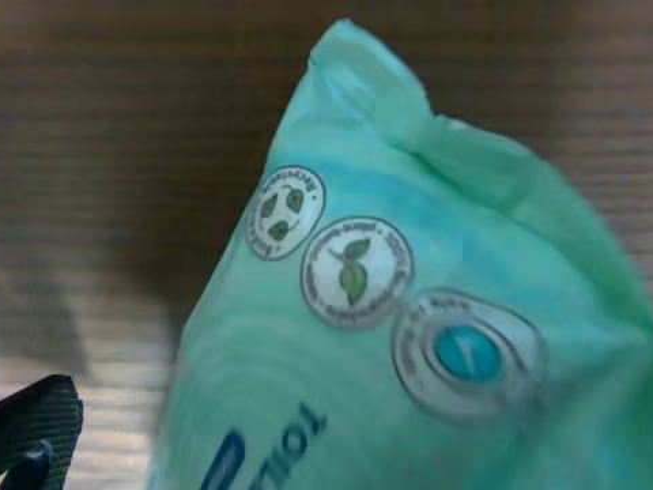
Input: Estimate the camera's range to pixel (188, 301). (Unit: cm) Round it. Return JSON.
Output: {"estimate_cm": 10}
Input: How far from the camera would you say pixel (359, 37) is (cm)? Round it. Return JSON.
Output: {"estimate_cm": 8}
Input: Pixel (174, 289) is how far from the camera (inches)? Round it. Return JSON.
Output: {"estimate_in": 4}
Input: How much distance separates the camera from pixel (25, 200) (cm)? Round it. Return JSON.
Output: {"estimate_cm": 9}
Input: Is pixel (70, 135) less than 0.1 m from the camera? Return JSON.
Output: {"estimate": true}
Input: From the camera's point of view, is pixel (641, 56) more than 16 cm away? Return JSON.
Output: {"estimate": false}
